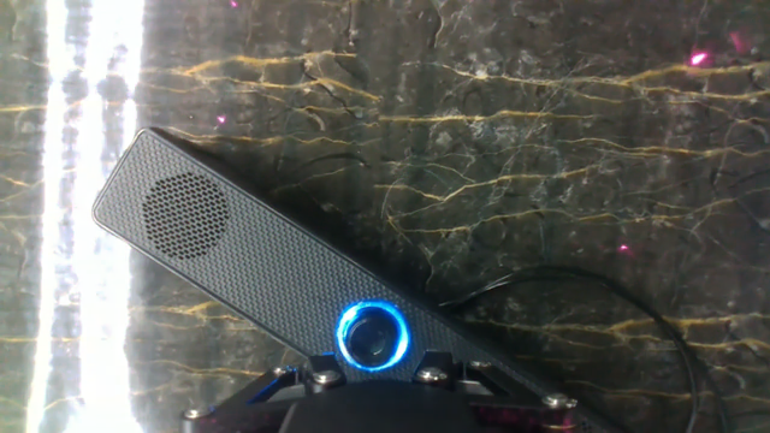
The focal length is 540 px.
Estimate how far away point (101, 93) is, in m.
0.333
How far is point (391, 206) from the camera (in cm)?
32.9
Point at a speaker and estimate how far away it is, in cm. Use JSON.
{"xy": [177, 206], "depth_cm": 27.8}
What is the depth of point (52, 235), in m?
0.343
